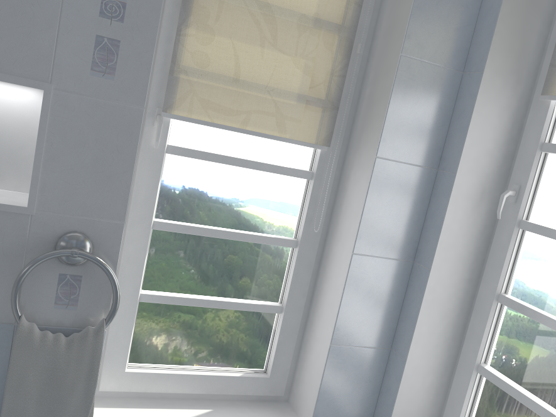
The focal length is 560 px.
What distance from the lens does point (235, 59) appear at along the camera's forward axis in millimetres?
1791

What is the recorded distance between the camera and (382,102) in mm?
1854

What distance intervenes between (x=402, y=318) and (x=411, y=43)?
94 cm

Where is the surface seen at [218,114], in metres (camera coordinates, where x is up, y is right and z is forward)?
(0.30, -0.19, 1.81)

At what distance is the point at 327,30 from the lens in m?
1.88

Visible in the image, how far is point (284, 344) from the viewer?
6.84 ft

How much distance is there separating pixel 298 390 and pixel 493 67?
4.36 feet

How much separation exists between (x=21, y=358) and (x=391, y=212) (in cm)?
123

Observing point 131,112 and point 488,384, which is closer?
point 131,112

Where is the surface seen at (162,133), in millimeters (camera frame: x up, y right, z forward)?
(239, -369, 1773)

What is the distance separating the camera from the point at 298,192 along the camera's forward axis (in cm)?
200

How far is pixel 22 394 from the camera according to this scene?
153 centimetres

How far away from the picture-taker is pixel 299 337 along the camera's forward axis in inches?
83.9

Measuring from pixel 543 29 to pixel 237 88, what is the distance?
1019 millimetres

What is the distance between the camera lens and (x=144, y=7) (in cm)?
151

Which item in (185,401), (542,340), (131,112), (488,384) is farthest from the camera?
(185,401)

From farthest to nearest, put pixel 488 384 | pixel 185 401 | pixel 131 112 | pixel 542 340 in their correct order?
pixel 185 401 > pixel 488 384 > pixel 542 340 > pixel 131 112

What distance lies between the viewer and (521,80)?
73.5 inches

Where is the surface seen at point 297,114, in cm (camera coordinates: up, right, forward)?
(32, 7, 190)

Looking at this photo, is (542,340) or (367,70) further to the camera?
(367,70)

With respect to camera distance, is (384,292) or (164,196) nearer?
(164,196)

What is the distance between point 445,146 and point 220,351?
1074 millimetres

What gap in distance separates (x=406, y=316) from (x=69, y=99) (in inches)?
51.7
